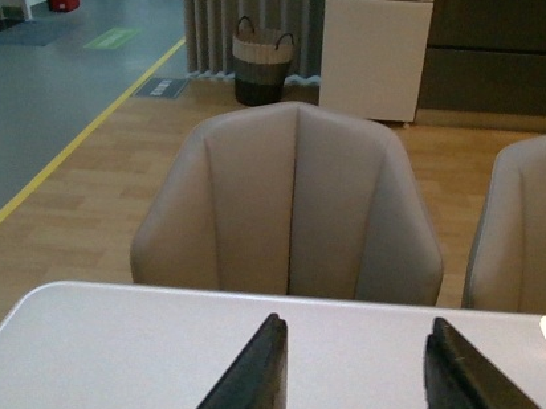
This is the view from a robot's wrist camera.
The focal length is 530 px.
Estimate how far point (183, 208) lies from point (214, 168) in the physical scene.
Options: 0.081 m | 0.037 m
0.081 m
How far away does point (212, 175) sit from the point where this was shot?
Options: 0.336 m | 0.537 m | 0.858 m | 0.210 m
0.858 m
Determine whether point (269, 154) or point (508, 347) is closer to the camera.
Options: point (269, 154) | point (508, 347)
point (508, 347)
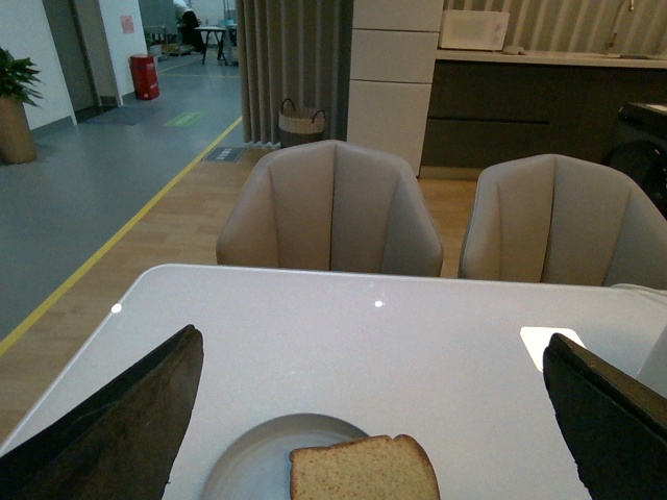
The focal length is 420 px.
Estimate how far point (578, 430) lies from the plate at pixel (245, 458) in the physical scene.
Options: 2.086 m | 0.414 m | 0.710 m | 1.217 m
0.414 m
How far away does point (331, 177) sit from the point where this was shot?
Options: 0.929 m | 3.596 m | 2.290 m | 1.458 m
0.929 m
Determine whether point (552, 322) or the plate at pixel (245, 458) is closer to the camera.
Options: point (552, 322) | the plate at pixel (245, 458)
the plate at pixel (245, 458)
